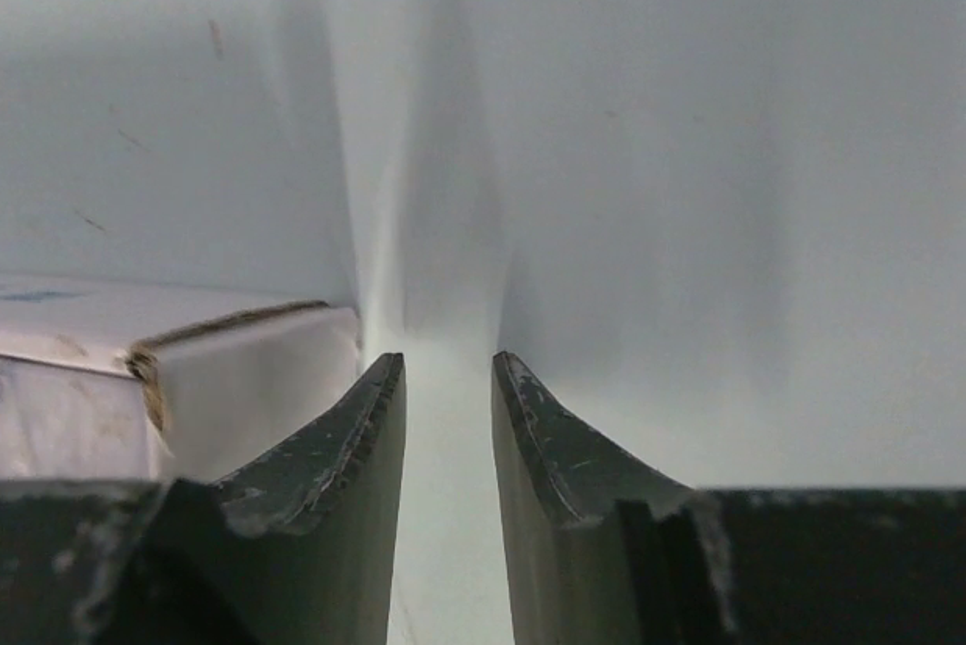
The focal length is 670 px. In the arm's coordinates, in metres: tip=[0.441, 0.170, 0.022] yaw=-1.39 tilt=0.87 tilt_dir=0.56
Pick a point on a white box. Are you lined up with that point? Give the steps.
White box: pixel (61, 378)
Spot straight below the gripper: (460, 363)
Gap right in the image ≈ -0.050 m
Gap up in the image ≈ 0.005 m (as if seen from straight overhead; perspective puts the point's pixel below the landing spot)
Image right, in the arm's axes = (cos(yaw), sin(yaw)) = (cos(-1.39), sin(-1.39)) = (0.180, -0.984)
Image up, in the arm's axes = (-sin(yaw), cos(yaw)) = (0.984, 0.180)
Move = gap right × image right + gap up × image up = -0.050 × (0.180, -0.984) + 0.005 × (0.984, 0.180) = (-0.004, 0.050) m
Goal = tip + move = (0.441, 0.170) + (-0.004, 0.050) = (0.437, 0.220) m
Distance to move = √((-0.004)² + 0.050²) = 0.050 m
Lined up (within 0.02 m)? 0.050 ≥ 0.02, so no
